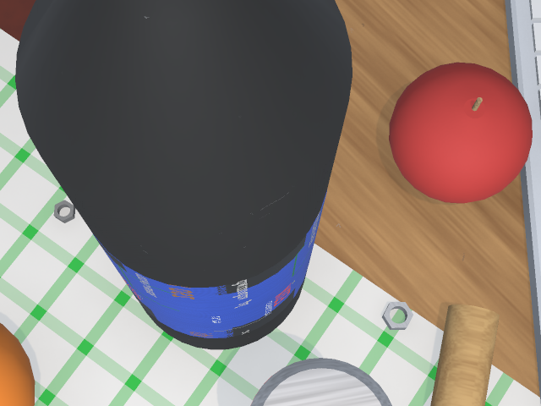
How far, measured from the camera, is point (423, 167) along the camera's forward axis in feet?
1.41

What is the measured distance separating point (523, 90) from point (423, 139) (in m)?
0.09

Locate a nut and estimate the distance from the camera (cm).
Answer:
(61, 206), 46.6 cm

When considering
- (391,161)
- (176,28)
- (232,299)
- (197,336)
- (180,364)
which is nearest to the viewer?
(176,28)

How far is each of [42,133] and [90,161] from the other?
17 mm

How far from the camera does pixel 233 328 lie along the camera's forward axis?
39.1cm

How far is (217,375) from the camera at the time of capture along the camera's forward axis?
0.45m

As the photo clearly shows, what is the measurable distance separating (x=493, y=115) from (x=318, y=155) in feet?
0.70

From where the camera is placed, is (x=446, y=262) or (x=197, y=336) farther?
(x=446, y=262)

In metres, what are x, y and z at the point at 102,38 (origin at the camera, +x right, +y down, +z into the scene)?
(-0.035, -0.034, 0.192)

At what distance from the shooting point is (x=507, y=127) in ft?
1.39

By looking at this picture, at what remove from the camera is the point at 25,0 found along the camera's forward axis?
1334 millimetres

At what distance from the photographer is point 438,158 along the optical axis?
42.5 cm

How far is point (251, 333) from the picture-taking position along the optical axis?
0.42m

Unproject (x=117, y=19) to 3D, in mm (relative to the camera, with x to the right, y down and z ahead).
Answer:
(-31, -37, 186)

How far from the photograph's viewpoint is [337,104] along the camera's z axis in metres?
0.23

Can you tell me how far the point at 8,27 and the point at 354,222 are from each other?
0.98 meters

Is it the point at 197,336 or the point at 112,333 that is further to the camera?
the point at 112,333
